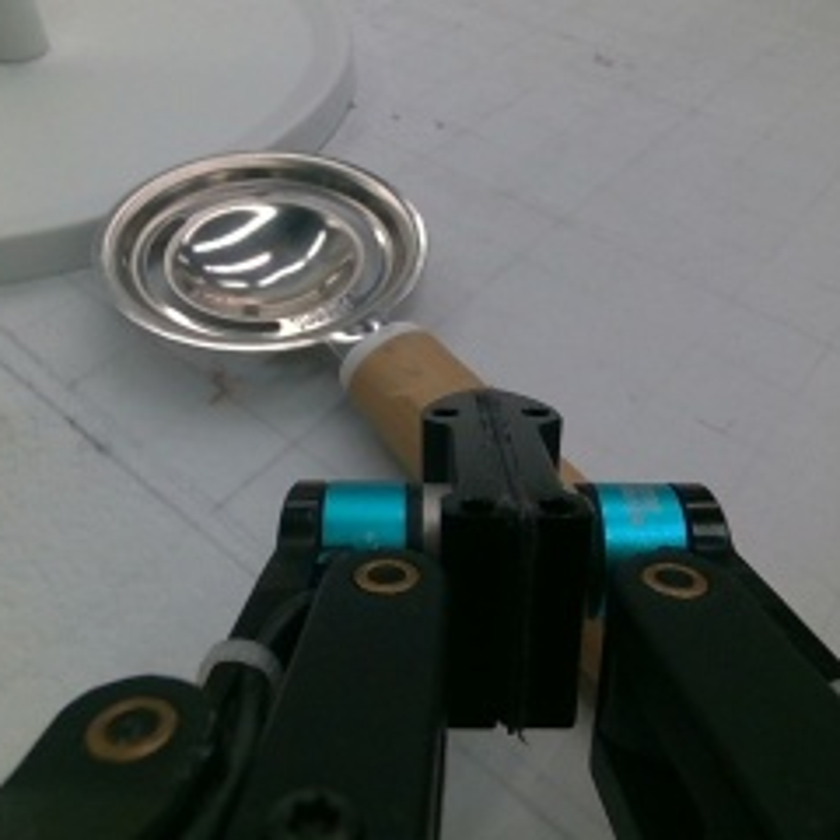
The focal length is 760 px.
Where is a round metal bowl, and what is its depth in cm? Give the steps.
Position in the image: (264, 246)
Edge pixels: (96, 252), (425, 252)
Size in the image = 425 - 96 = 329 px
Actual size ≈ 7.4 cm
Depth = focal length * actual size / size in the image = 760 * 7.4 / 329 = 17.1 cm
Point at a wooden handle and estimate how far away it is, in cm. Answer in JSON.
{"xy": [407, 372], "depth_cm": 13.8}
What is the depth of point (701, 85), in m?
0.25
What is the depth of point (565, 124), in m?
0.24
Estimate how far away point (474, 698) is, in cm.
7.6
